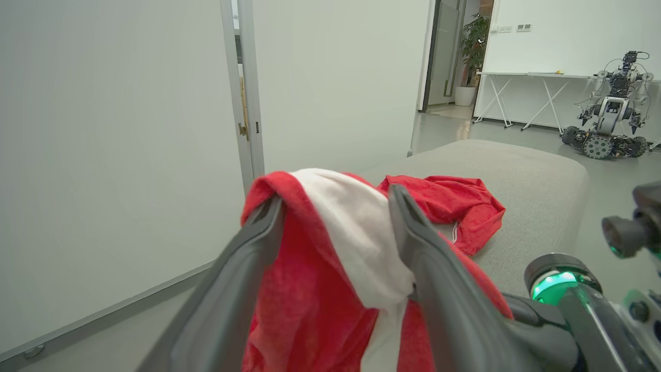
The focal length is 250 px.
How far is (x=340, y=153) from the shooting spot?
1079 mm

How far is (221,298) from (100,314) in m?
0.862

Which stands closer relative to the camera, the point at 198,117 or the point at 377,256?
the point at 377,256

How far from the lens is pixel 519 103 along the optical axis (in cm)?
317.8

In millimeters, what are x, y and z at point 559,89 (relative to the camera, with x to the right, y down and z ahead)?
(2605, -1011, 2794)

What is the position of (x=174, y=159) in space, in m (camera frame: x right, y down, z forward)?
(-0.406, -0.047, 0.647)

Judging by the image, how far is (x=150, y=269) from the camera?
2.227ft

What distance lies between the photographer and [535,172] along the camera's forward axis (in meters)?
0.808

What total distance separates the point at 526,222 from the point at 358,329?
59.3 cm

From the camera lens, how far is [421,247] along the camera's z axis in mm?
77

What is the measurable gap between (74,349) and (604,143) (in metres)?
3.419

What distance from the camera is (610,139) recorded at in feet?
6.689

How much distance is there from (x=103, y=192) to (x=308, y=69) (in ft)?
2.192

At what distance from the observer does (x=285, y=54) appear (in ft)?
2.559

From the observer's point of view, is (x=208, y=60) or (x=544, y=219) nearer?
(x=544, y=219)

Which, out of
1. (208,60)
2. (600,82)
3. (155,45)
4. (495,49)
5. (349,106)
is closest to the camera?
(155,45)

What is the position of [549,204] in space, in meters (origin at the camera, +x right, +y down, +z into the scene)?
(0.553, 0.068, 0.626)

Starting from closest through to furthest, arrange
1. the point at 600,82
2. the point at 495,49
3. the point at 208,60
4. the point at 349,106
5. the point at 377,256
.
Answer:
the point at 377,256, the point at 208,60, the point at 349,106, the point at 600,82, the point at 495,49

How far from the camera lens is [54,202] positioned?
1.650ft

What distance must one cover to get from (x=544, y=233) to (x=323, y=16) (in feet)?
2.840

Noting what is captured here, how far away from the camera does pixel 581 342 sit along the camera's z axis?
0.104 meters

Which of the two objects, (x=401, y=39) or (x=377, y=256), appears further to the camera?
(x=401, y=39)

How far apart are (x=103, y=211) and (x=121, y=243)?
0.095 metres
